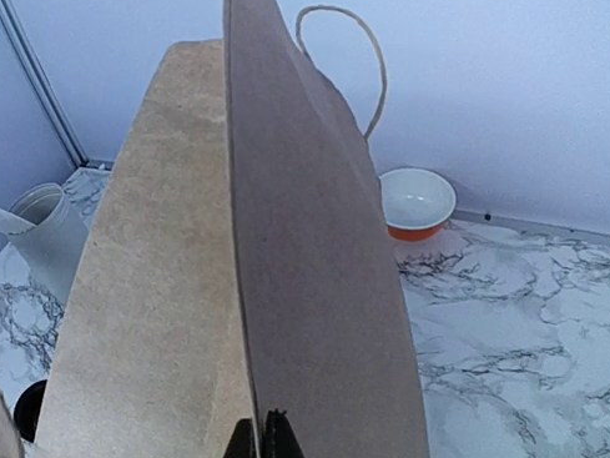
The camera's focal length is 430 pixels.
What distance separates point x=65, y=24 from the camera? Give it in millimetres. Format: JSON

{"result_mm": 631}

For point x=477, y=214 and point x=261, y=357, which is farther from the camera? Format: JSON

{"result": "point x=477, y=214"}

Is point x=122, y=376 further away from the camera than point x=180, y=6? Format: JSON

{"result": false}

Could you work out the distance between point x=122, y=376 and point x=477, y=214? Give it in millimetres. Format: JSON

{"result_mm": 567}

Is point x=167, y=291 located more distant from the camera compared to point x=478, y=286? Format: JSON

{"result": false}

